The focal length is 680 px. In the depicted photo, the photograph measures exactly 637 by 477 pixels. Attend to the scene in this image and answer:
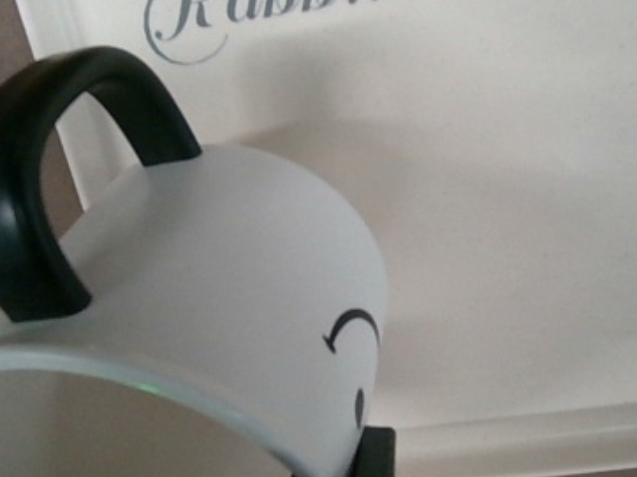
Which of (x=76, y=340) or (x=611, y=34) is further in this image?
(x=611, y=34)

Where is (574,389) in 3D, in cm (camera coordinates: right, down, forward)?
(9.1, 5.4, 23.4)

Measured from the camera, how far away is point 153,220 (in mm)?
144

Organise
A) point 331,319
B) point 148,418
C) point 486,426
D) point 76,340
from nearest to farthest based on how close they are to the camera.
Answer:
point 76,340
point 331,319
point 148,418
point 486,426

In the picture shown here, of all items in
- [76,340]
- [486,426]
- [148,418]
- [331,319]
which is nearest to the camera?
[76,340]

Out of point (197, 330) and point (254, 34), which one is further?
point (254, 34)

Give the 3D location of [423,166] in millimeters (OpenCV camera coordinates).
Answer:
(33, -22, 209)

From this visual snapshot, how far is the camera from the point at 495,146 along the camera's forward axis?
0.204m

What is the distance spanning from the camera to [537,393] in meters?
0.236

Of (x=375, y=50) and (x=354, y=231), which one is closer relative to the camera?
(x=354, y=231)

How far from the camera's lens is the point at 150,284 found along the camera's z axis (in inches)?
5.01

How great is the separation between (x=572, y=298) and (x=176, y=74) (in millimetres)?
144

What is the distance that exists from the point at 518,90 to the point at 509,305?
0.072 metres

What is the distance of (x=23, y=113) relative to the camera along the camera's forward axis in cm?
11.9

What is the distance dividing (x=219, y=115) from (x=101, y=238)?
80 millimetres

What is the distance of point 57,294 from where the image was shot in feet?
0.389

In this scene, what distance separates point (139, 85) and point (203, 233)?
0.035 meters

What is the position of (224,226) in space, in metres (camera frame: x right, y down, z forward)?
(-0.019, -0.003, 0.145)

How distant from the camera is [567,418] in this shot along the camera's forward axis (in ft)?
0.782

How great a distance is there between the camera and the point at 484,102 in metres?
0.200

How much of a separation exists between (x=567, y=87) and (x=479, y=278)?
6.7 cm

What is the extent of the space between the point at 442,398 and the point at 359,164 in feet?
0.298

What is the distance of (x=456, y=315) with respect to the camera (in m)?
0.227
